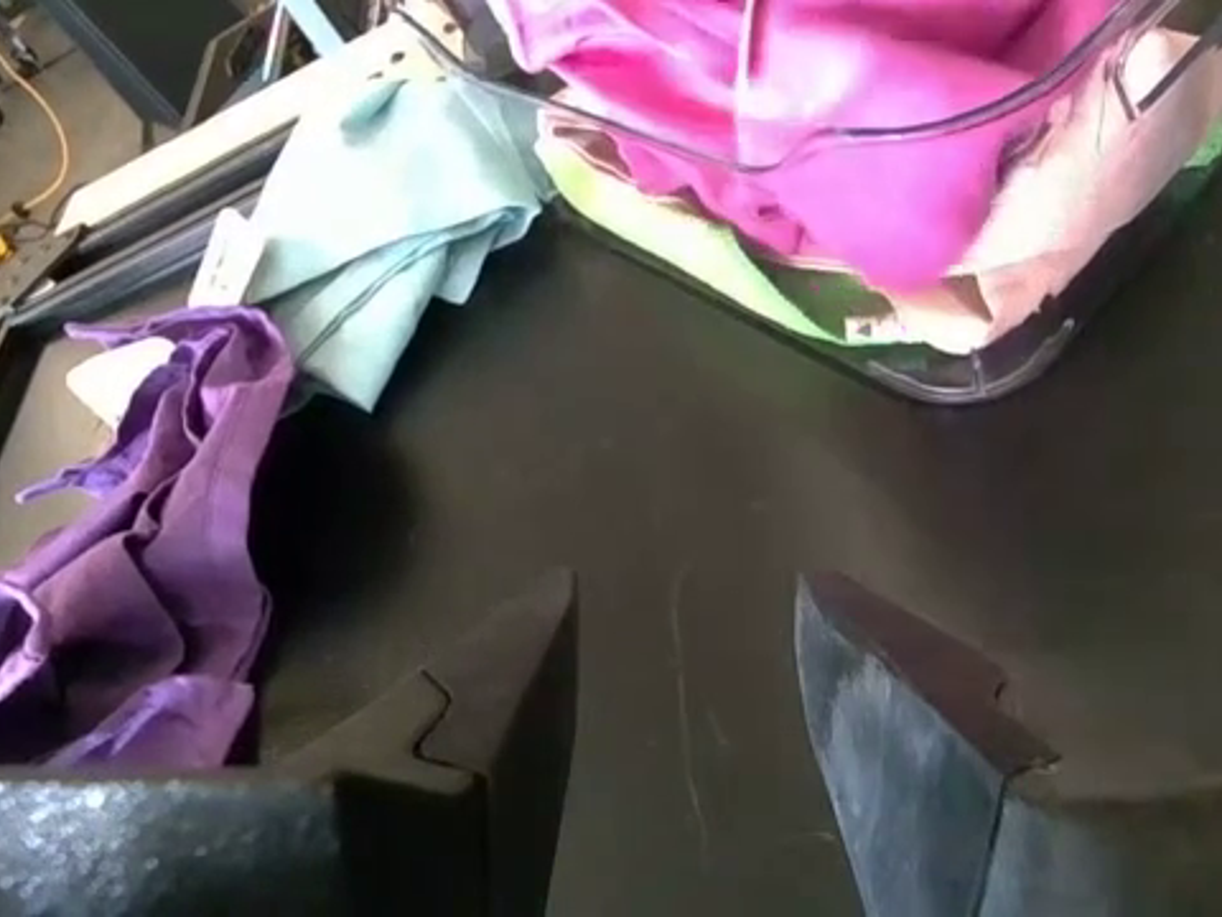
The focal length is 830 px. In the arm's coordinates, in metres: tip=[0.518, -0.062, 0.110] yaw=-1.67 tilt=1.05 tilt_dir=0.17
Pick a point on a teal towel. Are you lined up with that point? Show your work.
Teal towel: at (408, 182)
Going straight down, the gripper lands at: (867, 811)
Offset right in the picture ≈ -0.128 m
Offset up in the picture ≈ 0.238 m
Picture right, in the arm's axes = (cos(yaw), sin(yaw)) = (cos(-1.67), sin(-1.67)) = (-0.099, -0.995)
Picture up, in the arm's axes = (-sin(yaw), cos(yaw)) = (0.995, -0.099)
Move = offset right × picture right + offset up × picture up = -0.128 × (-0.099, -0.995) + 0.238 × (0.995, -0.099) = (0.249, 0.104) m
Target = tip + move = (0.518, -0.062) + (0.249, 0.104) = (0.767, 0.042) m
Length of the move = √(0.249² + 0.104²) = 0.270 m
Lined up (within 0.02 m)? 0.270 ≥ 0.02, so no
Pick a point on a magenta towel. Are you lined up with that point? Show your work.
Magenta towel: at (856, 80)
Going straight down, the gripper lands at: (867, 811)
Offset right in the picture ≈ 0.039 m
Offset up in the picture ≈ 0.125 m
Picture right, in the arm's axes = (cos(yaw), sin(yaw)) = (cos(-1.67), sin(-1.67)) = (-0.099, -0.995)
Picture up, in the arm's axes = (-sin(yaw), cos(yaw)) = (0.995, -0.099)
Move = offset right × picture right + offset up × picture up = 0.039 × (-0.099, -0.995) + 0.125 × (0.995, -0.099) = (0.121, -0.051) m
Target = tip + move = (0.518, -0.062) + (0.121, -0.051) = (0.639, -0.113) m
Length of the move = √(0.121² + (-0.051)²) = 0.131 m
Lined up (within 0.02 m)? 0.131 ≥ 0.02, so no
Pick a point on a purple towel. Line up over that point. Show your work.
Purple towel: at (75, 666)
Going straight down, the gripper lands at: (867, 811)
Offset right in the picture ≈ -0.227 m
Offset up in the picture ≈ 0.053 m
Picture right, in the arm's axes = (cos(yaw), sin(yaw)) = (cos(-1.67), sin(-1.67)) = (-0.099, -0.995)
Picture up, in the arm's axes = (-sin(yaw), cos(yaw)) = (0.995, -0.099)
Move = offset right × picture right + offset up × picture up = -0.227 × (-0.099, -0.995) + 0.053 × (0.995, -0.099) = (0.075, 0.221) m
Target = tip + move = (0.518, -0.062) + (0.075, 0.221) = (0.593, 0.159) m
Length of the move = √(0.075² + 0.221²) = 0.233 m
Already lined up (within 0.02 m)? 0.233 ≥ 0.02, so no
